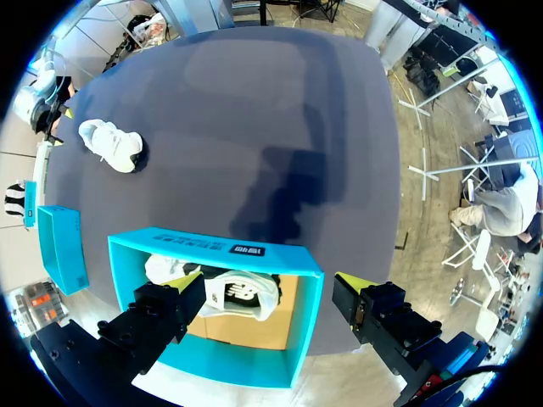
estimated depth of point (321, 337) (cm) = 36.4
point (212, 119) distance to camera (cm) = 35.7
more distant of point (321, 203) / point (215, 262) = point (321, 203)
